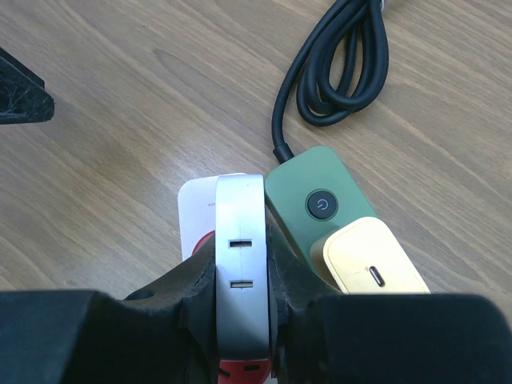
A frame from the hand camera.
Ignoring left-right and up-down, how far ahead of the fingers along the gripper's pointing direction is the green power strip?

25 mm.

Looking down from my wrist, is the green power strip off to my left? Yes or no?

No.

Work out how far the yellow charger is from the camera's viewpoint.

115 mm.

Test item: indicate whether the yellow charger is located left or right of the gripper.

Right.

